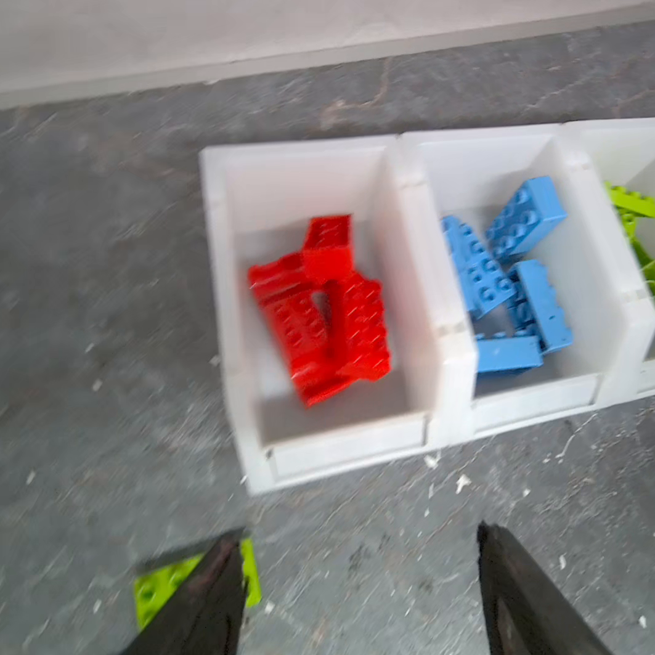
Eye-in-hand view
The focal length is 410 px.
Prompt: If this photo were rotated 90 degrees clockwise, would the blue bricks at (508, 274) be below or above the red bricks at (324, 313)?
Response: below

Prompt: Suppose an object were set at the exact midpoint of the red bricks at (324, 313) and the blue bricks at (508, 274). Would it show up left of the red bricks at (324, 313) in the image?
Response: no

